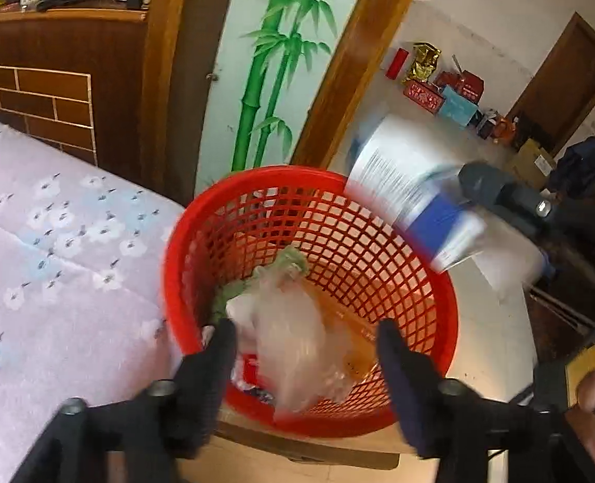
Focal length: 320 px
How much more remote from the camera is the point at (471,332) than the point at (498,187)? Use a full sentence.
Answer: The depth offset of the point at (471,332) relative to the point at (498,187) is 3.8 feet.
Can you tell how far the point at (195,169) is from the camera? Use a full sentence.
Answer: Judging by eye, the point at (195,169) is 2.2 feet from the camera.
The point at (301,269) closer than the point at (510,93)? True or false?
Answer: true
I want to know how far the point at (486,154) is from the camera. Use a full sentence.
Answer: The point at (486,154) appears at a camera distance of 9.0 feet.
Compute the depth of the point at (485,50) in camera coordinates. Use a full sentence.
Answer: The point at (485,50) lies at roughly 8.9 feet from the camera.
If I drew a straight line from the point at (510,93) to the point at (471,332), how long would it be? Use a full sentence.
Answer: The distance from the point at (510,93) to the point at (471,332) is 10.7 feet.
